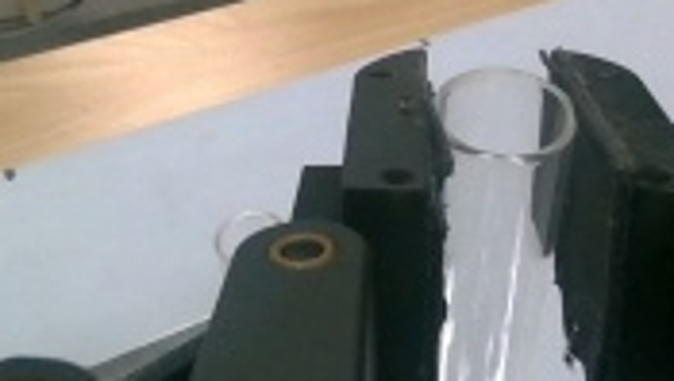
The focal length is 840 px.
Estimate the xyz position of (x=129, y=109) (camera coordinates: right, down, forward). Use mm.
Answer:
(-98, -39, 403)

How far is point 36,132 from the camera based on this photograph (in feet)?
1.28

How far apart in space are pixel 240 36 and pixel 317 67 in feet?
0.16

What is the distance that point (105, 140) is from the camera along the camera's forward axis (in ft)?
1.18

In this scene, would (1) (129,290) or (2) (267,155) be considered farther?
(2) (267,155)

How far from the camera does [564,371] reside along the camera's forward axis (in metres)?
0.28

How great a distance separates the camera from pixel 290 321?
0.07m

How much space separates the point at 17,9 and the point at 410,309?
1709 millimetres

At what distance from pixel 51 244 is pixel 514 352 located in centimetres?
25.0

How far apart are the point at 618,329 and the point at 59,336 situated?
0.24m

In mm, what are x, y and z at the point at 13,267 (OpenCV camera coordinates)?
(-114, 26, 310)

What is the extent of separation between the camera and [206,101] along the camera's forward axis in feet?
1.34

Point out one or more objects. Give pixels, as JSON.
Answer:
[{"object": "clear glass test tube", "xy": [483, 248]}]

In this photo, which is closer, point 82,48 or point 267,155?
point 267,155

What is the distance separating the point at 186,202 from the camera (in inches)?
13.18

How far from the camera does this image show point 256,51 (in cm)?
43.9

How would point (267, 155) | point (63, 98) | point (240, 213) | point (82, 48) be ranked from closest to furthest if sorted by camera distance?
1. point (240, 213)
2. point (267, 155)
3. point (63, 98)
4. point (82, 48)

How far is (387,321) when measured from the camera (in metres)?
0.09
